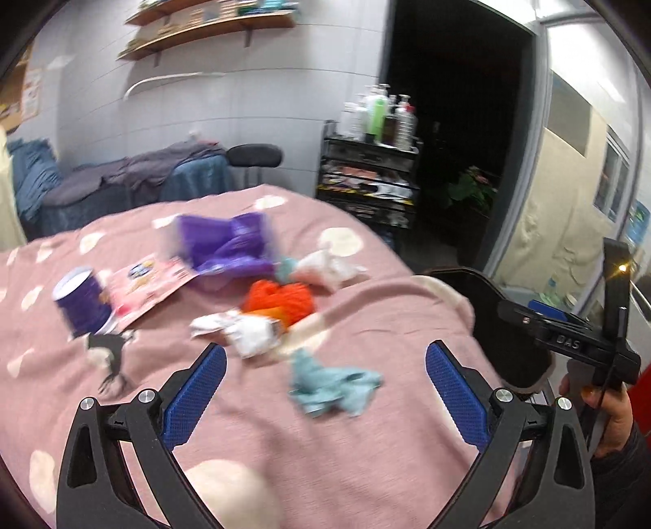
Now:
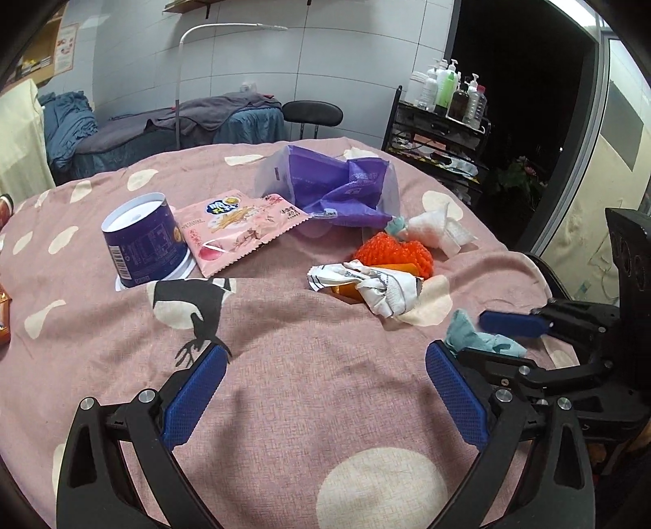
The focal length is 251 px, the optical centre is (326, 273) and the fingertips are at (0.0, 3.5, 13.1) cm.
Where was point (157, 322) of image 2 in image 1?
[90, 363]
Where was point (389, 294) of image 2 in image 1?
[242, 338]
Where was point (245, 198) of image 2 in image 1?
[156, 262]
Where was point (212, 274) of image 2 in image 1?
[123, 327]
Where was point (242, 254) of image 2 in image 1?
[143, 312]
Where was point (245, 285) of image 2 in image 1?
[145, 335]
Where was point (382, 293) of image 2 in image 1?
[237, 338]
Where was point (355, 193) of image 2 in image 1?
[242, 247]
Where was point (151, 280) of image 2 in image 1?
[87, 332]
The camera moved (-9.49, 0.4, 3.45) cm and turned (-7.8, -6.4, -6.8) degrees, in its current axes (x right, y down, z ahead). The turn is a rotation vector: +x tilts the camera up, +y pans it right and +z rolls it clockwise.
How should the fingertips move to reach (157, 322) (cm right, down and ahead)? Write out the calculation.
Same point in image 1: (90, 363)
Lens distortion: too large to triangulate
Estimated depth ≈ 13.8 cm
Right of the camera ≈ -11.3 cm
Down from the camera ≈ 3.3 cm
Offset = (right, down, depth) − fingertips = (-11.3, 3.3, 13.8) − (0.0, 3.5, 13.1) = (-11.3, -0.2, 0.7) cm
Between the fingers? no
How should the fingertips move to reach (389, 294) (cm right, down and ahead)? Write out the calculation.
Same point in image 1: (242, 338)
Lens distortion: small
With the camera's turn undone = (242, 338) rotated by (7.8, 6.4, 6.8) degrees = (269, 293)
Disparity in x = 269 − 389 = -120 px
Pixels from centre = 269 − 326 = -57 px
Depth = (focal length × move right − pixels from centre × move ahead) ÷ disparity = (251 × (-9.49) − (-57) × 3.45) ÷ (-120) = (-2381.99 − (-196.65)) ÷ (-120) = -2185.34 ÷ (-120) = 18.2 cm
Right of the camera = (x − centre x) × depth ÷ focal length = (389 − 326) × 18.2 ÷ 251 = 4.6 cm
Down from the camera = (y − centre y) × depth ÷ focal length = (294 − 273) × 18.2 ÷ 251 = 1.5 cm
Offset = (right, down, depth) − fingertips = (4.6, 1.5, 18.2) − (0.0, 3.5, 13.1) = (4.6, -2.0, 5.1) cm
Between the fingers? no
